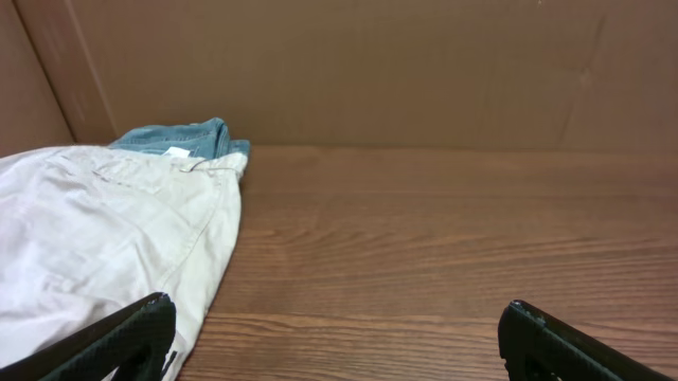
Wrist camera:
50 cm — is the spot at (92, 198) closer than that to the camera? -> Yes.
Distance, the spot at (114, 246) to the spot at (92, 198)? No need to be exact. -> 9 cm.
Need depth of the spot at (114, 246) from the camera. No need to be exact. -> 33 cm.
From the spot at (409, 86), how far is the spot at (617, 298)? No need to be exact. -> 40 cm.
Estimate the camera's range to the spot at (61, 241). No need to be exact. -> 33 cm.
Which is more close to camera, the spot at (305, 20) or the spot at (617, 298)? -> The spot at (617, 298).
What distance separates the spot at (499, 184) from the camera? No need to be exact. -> 51 cm.
